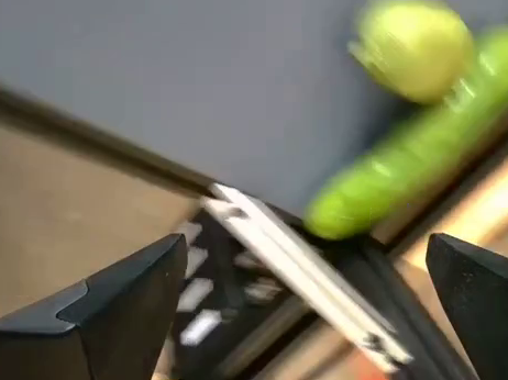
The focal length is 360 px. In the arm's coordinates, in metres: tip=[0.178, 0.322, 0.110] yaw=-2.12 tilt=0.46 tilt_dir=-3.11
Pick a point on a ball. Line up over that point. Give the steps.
Ball: pixel (415, 47)
Spot straight below the gripper: (242, 83)
Offset right in the image: about 0.081 m
Offset up in the image: about 0.024 m
Image right, in the arm's axes = (cos(yaw), sin(yaw)) = (cos(-2.12), sin(-2.12)) = (-0.522, -0.853)
Image up, in the arm's axes = (-sin(yaw), cos(yaw)) = (0.853, -0.522)
Move = offset right * image right + offset up * image up = 0.081 * (-0.522, -0.853) + 0.024 * (0.853, -0.522) = (-0.022, -0.082) m
Goal = tip + move = (0.178, 0.322) + (-0.022, -0.082) = (0.156, 0.240) m
Length of the move = sqrt((-0.022)^2 + (-0.082)^2) = 0.085 m
Lined up already (within 0.02 m)? 0.085 >= 0.02, so no
